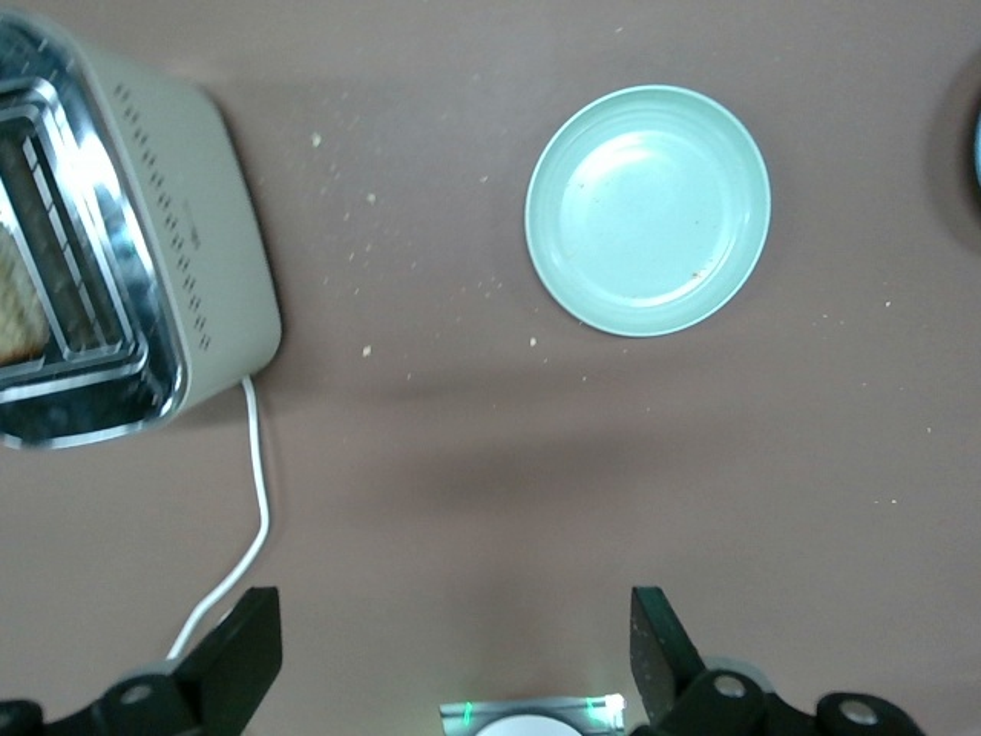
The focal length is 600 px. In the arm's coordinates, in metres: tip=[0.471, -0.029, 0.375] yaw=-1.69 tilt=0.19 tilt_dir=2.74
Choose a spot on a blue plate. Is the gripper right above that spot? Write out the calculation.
Blue plate: pixel (649, 203)
Where the gripper would land: (506, 327)
Error right in the picture ≈ 0.121 m
Error up in the picture ≈ 0.105 m
Picture right, in the arm's axes = (cos(yaw), sin(yaw)) = (cos(-1.69), sin(-1.69)) = (-0.119, -0.993)
Picture up, in the arm's axes = (-sin(yaw), cos(yaw)) = (0.993, -0.119)
Move = error right · picture right + error up · picture up = 0.121 · (-0.119, -0.993) + 0.105 · (0.993, -0.119) = (0.090, -0.133) m
New position = tip + move = (0.471, -0.029) + (0.090, -0.133) = (0.561, -0.162) m
Length of the move = √(0.090² + (-0.133)²) = 0.161 m
Lined up (within 0.02 m)? 0.161 ≥ 0.02, so no
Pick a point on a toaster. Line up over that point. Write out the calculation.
Toaster: pixel (138, 298)
Where the gripper would land: (506, 327)
Error right in the picture ≈ -0.214 m
Error up in the picture ≈ 0.057 m
Picture right, in the arm's axes = (cos(yaw), sin(yaw)) = (cos(-1.69), sin(-1.69)) = (-0.119, -0.993)
Picture up, in the arm's axes = (-sin(yaw), cos(yaw)) = (0.993, -0.119)
Move = error right · picture right + error up · picture up = -0.214 · (-0.119, -0.993) + 0.057 · (0.993, -0.119) = (0.082, 0.206) m
New position = tip + move = (0.471, -0.029) + (0.082, 0.206) = (0.553, 0.177) m
Length of the move = √(0.082² + 0.206²) = 0.222 m
Already lined up (within 0.02 m)? 0.222 ≥ 0.02, so no
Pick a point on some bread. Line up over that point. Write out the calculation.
Bread: pixel (22, 313)
Where the gripper would land: (506, 327)
Error right in the picture ≈ -0.291 m
Error up in the picture ≈ 0.049 m
Picture right, in the arm's axes = (cos(yaw), sin(yaw)) = (cos(-1.69), sin(-1.69)) = (-0.119, -0.993)
Picture up, in the arm's axes = (-sin(yaw), cos(yaw)) = (0.993, -0.119)
Move = error right · picture right + error up · picture up = -0.291 · (-0.119, -0.993) + 0.049 · (0.993, -0.119) = (0.083, 0.283) m
New position = tip + move = (0.471, -0.029) + (0.083, 0.283) = (0.554, 0.254) m
Length of the move = √(0.083² + 0.283²) = 0.295 m
Already lined up (within 0.02 m)? 0.295 ≥ 0.02, so no
